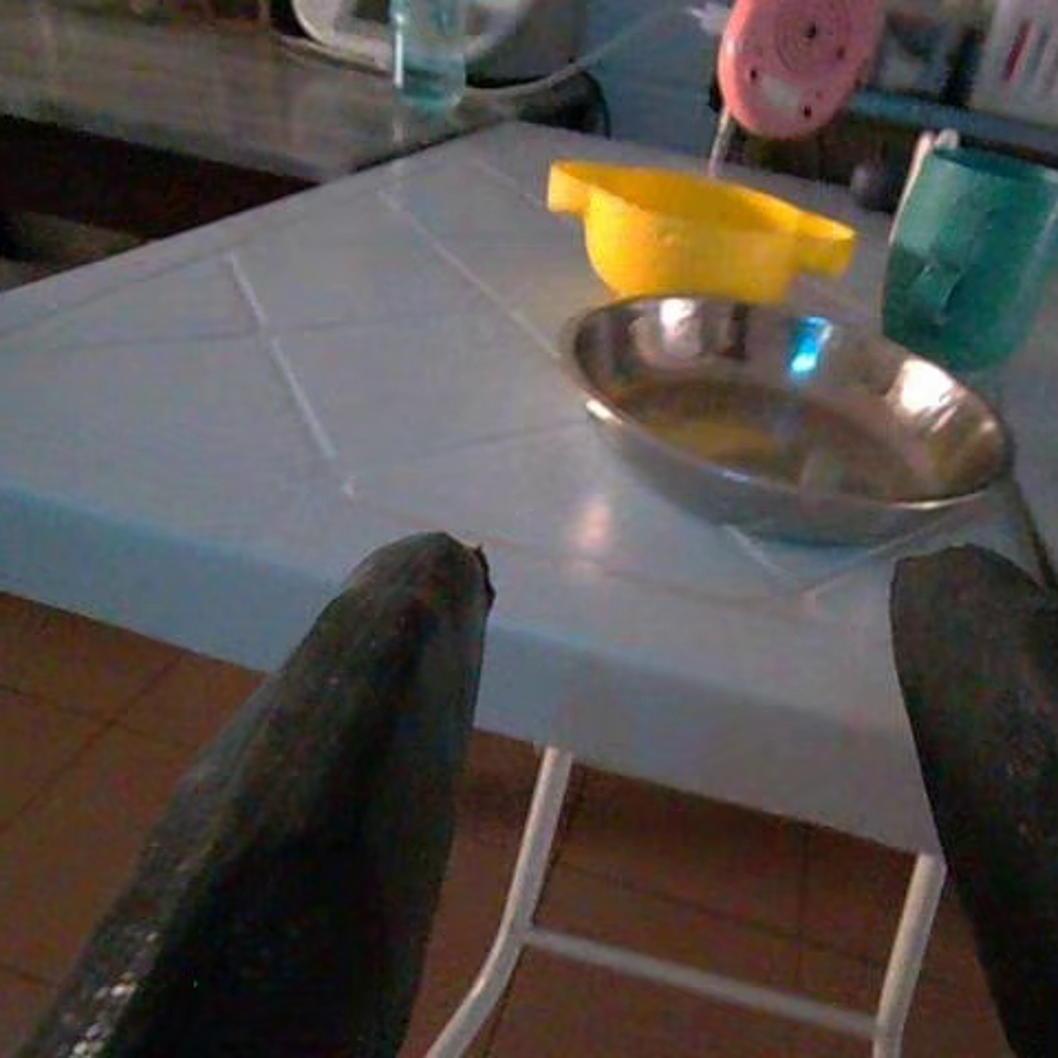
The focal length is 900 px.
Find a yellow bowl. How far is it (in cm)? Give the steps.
Position in the image: (668, 232)
Opposite edges: (585, 227), (850, 252)
Size in the image = sqrt((850 - 585)**2 + (252 - 227)**2) = 266 px
True size ~ 11.8 cm
Depth = focal length * true size / size in the image = 900 * 11.8 / 266 = 39.9 cm
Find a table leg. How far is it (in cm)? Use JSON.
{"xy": [530, 869], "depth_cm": 74.2}
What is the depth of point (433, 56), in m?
0.805
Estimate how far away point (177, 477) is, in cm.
25.9
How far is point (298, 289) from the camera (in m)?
0.393
